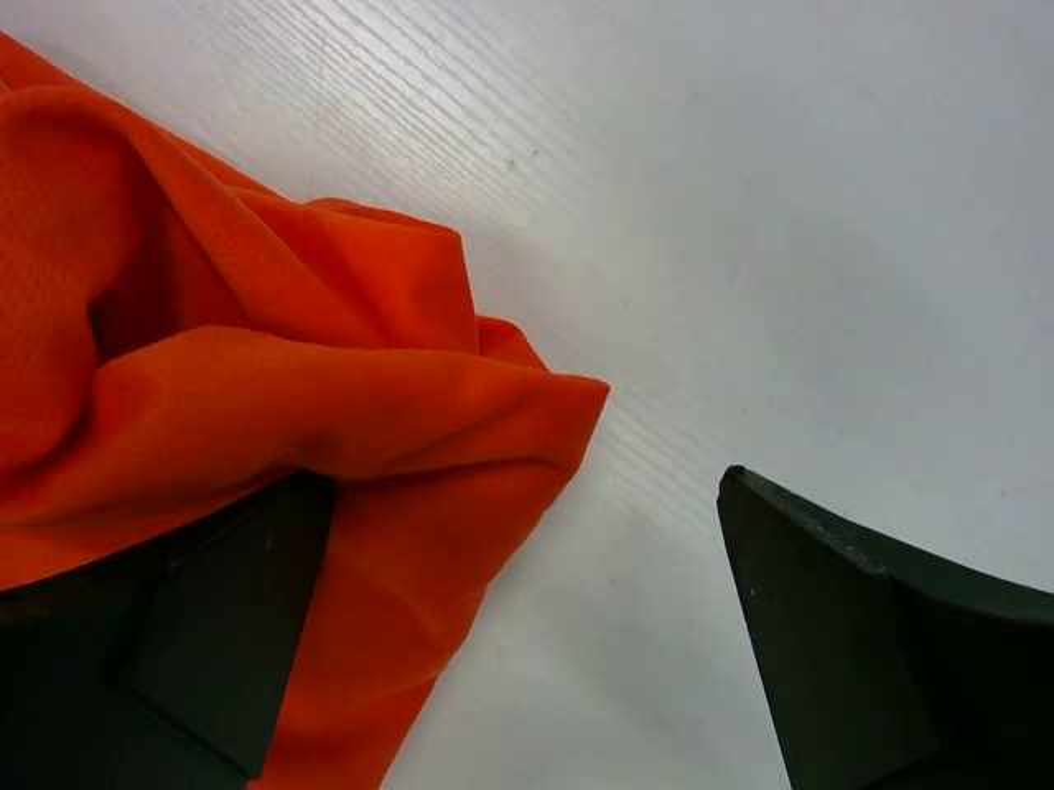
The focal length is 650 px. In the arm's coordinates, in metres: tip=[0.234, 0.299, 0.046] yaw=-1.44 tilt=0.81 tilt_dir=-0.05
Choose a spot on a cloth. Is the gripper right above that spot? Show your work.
Cloth: at (214, 336)
Spot straight below the gripper: (521, 483)
Offset right in the image ≈ -0.056 m
Offset up in the image ≈ 0.033 m
Image right, in the arm's axes = (cos(yaw), sin(yaw)) = (cos(-1.44), sin(-1.44)) = (0.130, -0.991)
Image up, in the arm's axes = (-sin(yaw), cos(yaw)) = (0.991, 0.130)
Move = offset right × image right + offset up × image up = -0.056 × (0.130, -0.991) + 0.033 × (0.991, 0.130) = (0.025, 0.060) m
Target = tip + move = (0.234, 0.299) + (0.025, 0.060) = (0.259, 0.359) m
Length of the move = √(0.025² + 0.060²) = 0.065 m
Lined up (within 0.02 m)? 0.065 ≥ 0.02, so no
